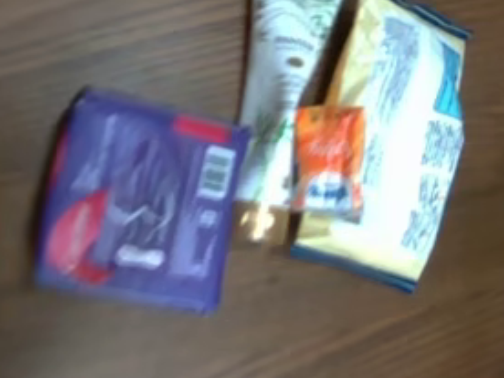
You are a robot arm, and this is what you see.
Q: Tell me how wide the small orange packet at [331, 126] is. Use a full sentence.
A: The small orange packet at [331, 126] has a width of 4.2 centimeters.
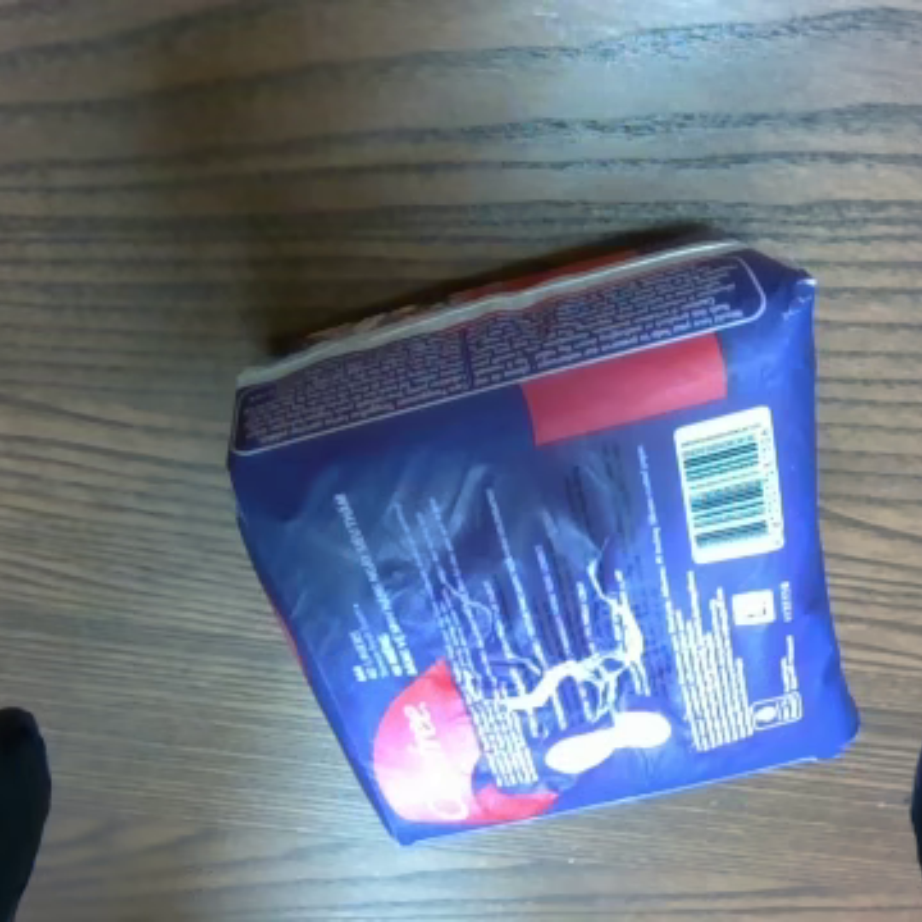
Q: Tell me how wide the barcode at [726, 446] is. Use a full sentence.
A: The barcode at [726, 446] has a width of 1.9 centimeters.
